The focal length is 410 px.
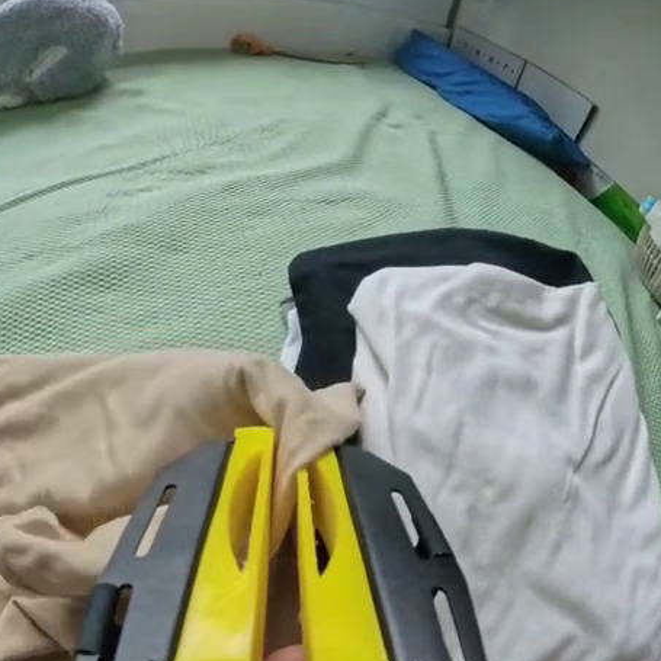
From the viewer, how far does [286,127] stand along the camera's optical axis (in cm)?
77.4

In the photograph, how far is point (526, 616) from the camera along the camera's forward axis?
17.8 cm

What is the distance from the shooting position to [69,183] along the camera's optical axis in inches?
21.66

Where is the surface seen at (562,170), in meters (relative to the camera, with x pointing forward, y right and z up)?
(1.016, 0.632, 0.471)

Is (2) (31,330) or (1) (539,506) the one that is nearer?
(1) (539,506)

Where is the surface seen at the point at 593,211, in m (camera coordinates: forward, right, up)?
(0.858, 0.612, 0.313)

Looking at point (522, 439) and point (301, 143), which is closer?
point (522, 439)

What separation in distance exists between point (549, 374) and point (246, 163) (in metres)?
0.548

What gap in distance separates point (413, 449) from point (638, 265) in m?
0.791

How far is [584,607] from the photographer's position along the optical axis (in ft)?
0.591

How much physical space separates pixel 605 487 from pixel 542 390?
0.088 m

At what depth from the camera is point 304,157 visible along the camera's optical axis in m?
0.672

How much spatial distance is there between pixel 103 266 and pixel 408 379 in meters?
0.364

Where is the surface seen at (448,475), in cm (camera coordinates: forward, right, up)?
(20.7, 6.6, -7.6)

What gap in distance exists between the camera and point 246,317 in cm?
39.9

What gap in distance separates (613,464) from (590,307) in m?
0.146

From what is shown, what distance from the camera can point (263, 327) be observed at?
1.289 feet

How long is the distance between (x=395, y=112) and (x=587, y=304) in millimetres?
791

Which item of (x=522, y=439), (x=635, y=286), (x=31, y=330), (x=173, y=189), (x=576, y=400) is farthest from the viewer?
(x=635, y=286)

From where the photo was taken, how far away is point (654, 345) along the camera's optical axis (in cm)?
55.2

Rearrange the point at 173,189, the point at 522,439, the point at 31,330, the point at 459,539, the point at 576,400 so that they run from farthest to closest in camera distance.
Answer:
1. the point at 173,189
2. the point at 31,330
3. the point at 576,400
4. the point at 522,439
5. the point at 459,539

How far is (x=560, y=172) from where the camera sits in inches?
40.07

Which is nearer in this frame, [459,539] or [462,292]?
[459,539]
